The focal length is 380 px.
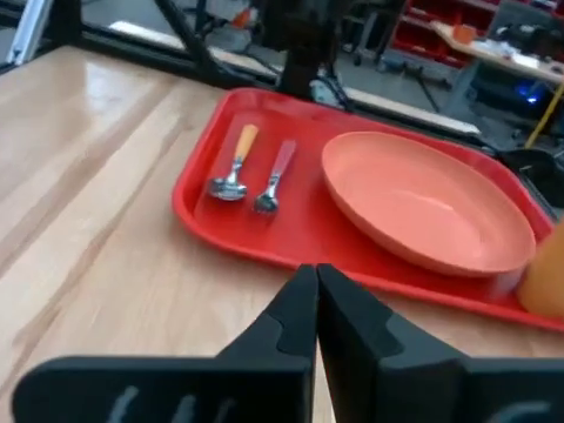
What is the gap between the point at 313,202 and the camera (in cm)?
41.3

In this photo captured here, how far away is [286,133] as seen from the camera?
528mm

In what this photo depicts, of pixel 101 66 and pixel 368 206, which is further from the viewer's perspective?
pixel 101 66

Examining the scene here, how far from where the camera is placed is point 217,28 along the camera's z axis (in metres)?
2.770

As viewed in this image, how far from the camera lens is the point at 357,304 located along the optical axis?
78mm

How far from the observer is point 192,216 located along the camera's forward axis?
341 millimetres

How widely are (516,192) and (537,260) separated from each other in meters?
0.228

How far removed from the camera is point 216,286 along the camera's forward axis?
0.294m

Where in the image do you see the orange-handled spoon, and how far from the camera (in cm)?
(244, 143), 45.5 cm

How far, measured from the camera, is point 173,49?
613 millimetres

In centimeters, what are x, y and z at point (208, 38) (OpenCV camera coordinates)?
(-53.4, -125.6, 274.2)

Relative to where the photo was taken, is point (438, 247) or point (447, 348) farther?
point (438, 247)

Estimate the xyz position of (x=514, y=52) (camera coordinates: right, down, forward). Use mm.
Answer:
(1356, -931, 2230)

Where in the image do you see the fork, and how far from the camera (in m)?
(275,176), 0.416 m

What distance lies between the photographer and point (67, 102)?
1.457 ft

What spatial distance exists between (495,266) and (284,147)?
266mm

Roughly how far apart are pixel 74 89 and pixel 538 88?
3.407 m

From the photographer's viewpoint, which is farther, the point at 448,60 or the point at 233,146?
the point at 448,60

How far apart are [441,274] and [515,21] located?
2.498 meters
